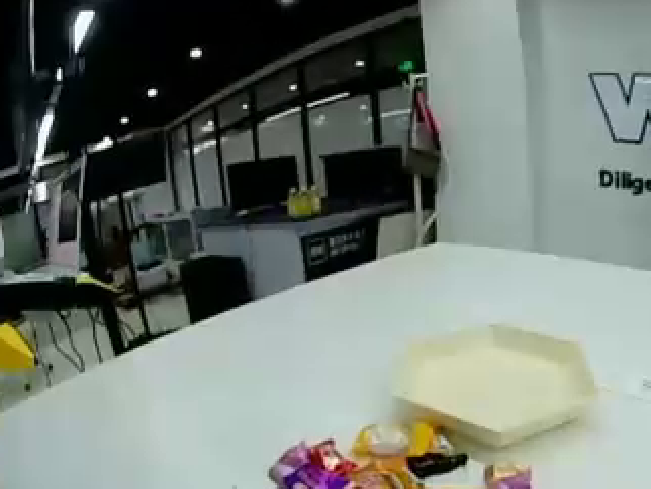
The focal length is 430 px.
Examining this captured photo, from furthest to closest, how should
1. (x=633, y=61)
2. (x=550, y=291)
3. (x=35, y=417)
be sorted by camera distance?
(x=633, y=61) > (x=550, y=291) > (x=35, y=417)

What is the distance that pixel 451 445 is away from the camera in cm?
32.0

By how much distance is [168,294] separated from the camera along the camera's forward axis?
14.017 ft

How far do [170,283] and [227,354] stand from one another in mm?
4091

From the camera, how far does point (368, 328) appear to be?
62.4cm

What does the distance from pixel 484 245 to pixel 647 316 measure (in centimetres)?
211.7

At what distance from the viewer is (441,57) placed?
8.475 feet

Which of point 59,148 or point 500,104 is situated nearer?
point 500,104

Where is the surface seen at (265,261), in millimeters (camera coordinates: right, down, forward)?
(-362, 97, 2599)

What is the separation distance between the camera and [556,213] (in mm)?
2436

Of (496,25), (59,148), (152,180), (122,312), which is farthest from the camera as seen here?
(59,148)

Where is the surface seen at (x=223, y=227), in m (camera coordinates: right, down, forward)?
(-0.694, -0.138, 2.876)

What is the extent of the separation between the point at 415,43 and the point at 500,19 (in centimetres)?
128.6

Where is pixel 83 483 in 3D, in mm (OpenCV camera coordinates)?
(-253, 215, 328)

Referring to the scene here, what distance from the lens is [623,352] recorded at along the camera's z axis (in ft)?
1.42

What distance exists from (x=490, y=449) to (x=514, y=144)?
2.39 metres

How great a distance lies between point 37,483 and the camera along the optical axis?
33.1 centimetres

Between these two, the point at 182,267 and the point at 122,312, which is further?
the point at 122,312

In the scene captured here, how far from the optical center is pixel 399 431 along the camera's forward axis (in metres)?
0.33

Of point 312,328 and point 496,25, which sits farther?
point 496,25

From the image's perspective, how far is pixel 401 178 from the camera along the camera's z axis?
3048 millimetres

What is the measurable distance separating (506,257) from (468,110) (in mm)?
1819

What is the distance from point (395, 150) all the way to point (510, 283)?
2.73 m
